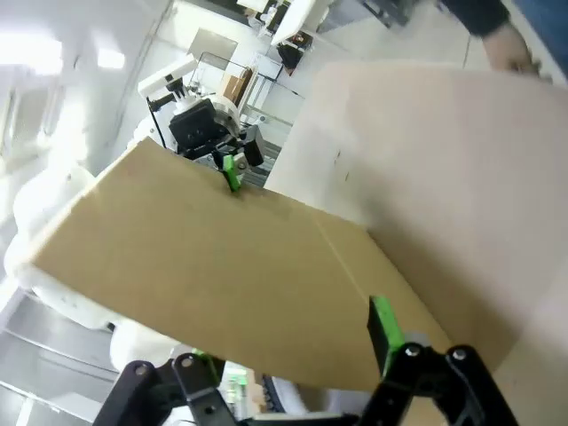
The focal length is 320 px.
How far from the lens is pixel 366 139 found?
17.56 inches

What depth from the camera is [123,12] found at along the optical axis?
2915 mm

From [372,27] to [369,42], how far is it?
7.92 inches

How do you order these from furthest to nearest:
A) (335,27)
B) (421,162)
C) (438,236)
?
(335,27)
(421,162)
(438,236)

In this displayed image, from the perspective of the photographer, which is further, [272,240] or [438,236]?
[438,236]

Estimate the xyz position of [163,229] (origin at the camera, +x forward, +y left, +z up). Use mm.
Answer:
(165, 66, -6)

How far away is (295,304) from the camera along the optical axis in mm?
169

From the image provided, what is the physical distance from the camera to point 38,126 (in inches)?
88.30

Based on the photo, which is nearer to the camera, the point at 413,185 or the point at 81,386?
the point at 413,185

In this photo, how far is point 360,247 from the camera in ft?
1.018

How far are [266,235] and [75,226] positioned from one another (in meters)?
0.132

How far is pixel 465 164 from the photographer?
267mm

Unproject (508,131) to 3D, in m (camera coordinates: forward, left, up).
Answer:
(0.225, -0.196, 0.076)

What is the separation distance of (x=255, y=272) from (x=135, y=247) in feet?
0.224

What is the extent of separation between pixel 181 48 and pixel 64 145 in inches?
110.51

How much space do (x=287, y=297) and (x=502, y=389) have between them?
0.169 metres

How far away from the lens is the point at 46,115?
2.315 metres

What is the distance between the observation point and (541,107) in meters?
0.193

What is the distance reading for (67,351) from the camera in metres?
2.432

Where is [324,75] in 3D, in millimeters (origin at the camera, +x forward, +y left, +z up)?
(687, -92, 331)

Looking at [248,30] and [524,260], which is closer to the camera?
[524,260]

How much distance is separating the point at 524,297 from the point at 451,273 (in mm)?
77

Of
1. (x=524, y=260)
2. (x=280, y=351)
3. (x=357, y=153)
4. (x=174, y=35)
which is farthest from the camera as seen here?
(x=174, y=35)
